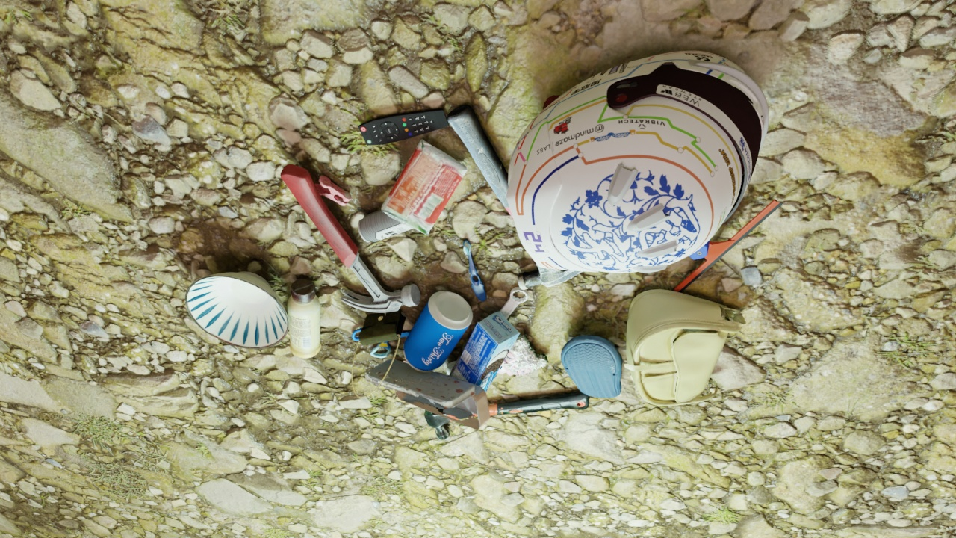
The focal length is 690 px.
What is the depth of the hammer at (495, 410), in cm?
133.5
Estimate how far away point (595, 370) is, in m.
1.164
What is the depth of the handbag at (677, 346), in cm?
112.8
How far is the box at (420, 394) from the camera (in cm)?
121.0
